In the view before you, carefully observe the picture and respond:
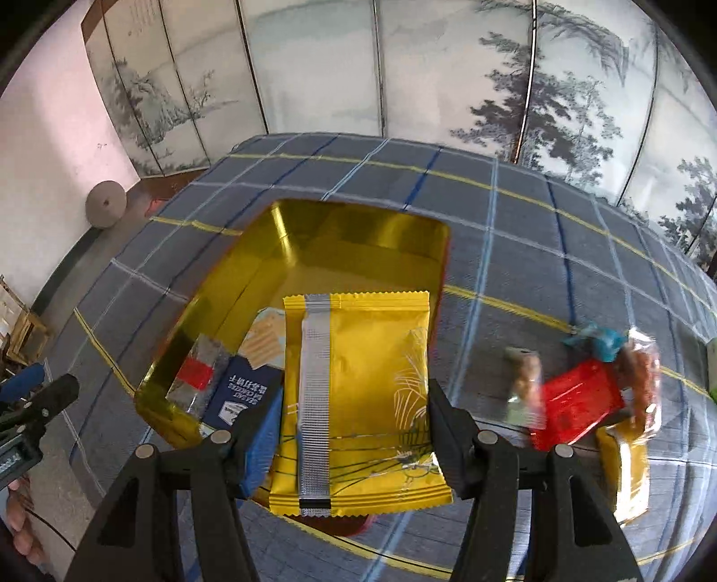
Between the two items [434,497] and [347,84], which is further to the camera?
[347,84]

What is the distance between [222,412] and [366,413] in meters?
0.120

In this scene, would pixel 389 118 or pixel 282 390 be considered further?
pixel 389 118

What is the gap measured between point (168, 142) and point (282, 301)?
167.0cm

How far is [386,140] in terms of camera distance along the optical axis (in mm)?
449

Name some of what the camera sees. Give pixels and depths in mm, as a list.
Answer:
- open gold rectangular tin [359,228]: 255 mm
- flat gold foil packet [359,403]: 99 mm

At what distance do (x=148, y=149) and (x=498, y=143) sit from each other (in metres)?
1.942

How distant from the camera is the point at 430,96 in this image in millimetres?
675

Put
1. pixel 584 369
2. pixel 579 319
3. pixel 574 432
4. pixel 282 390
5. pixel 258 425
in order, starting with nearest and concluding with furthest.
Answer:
pixel 258 425
pixel 282 390
pixel 574 432
pixel 584 369
pixel 579 319

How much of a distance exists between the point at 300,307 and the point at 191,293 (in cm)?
20.4

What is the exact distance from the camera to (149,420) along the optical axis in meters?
0.136

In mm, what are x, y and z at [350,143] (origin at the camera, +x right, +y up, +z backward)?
(-5, 314, -450)

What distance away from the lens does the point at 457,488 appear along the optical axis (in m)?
0.065

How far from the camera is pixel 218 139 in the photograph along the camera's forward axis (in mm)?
1062

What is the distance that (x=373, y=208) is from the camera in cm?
23.5

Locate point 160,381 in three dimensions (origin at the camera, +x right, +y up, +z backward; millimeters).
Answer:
(-145, -54, -164)

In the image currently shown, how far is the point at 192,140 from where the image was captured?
109.3 centimetres

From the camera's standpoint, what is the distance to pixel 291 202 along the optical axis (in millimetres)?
253
